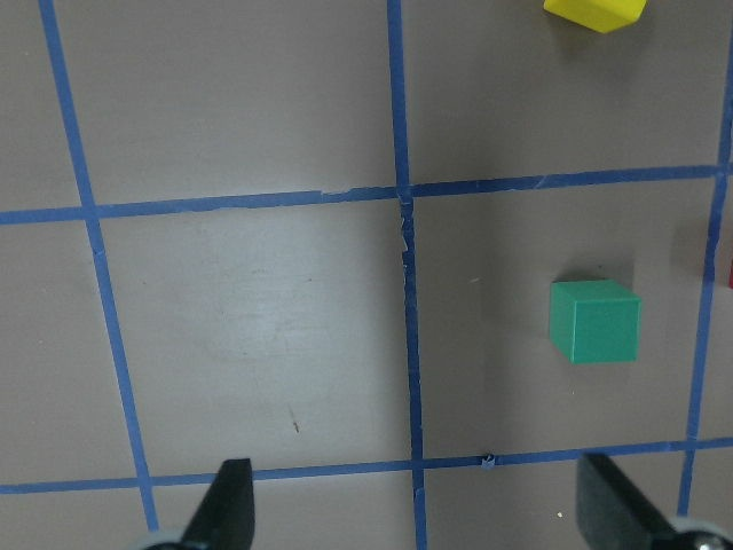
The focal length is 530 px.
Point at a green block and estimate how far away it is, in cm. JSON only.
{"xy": [593, 314], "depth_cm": 37.8}
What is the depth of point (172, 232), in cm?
40.8
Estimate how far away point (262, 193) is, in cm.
40.1
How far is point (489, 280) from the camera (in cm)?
42.2
